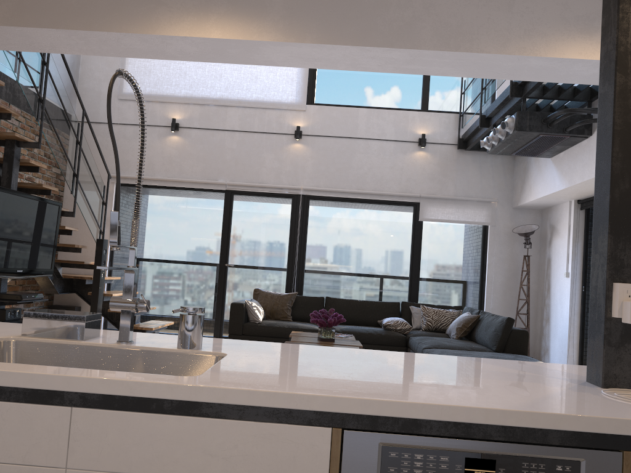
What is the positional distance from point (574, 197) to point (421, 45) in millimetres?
4083

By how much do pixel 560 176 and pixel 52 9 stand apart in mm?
5015

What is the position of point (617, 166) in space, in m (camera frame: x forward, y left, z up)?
(1.55, -0.86, 0.22)

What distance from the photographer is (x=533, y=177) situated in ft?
21.9

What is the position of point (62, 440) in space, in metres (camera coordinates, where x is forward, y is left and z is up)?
(1.20, 0.56, -0.43)

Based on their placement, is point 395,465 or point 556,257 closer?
point 395,465

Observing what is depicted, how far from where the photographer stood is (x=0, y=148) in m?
6.11

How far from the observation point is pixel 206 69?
7.63 metres

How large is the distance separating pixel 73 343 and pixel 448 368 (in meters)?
1.16

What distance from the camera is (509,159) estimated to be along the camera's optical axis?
7.45 metres

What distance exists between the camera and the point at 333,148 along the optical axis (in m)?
7.53

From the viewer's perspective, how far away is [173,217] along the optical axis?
7.60 m

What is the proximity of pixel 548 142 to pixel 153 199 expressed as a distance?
5.09m

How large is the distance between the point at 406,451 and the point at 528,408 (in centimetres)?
29

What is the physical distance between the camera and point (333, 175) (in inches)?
295

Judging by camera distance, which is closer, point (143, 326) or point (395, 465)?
point (395, 465)

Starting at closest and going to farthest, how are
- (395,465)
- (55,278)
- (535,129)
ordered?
(395,465) → (535,129) → (55,278)

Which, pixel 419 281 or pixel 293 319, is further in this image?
pixel 419 281

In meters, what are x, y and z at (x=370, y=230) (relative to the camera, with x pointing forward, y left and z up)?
(7.53, -0.75, 0.21)

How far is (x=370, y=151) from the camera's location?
7.51 m

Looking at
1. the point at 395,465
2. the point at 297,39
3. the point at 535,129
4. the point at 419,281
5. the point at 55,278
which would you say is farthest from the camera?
the point at 419,281

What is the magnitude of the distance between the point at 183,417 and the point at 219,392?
99 millimetres

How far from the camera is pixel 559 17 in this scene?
2.95m
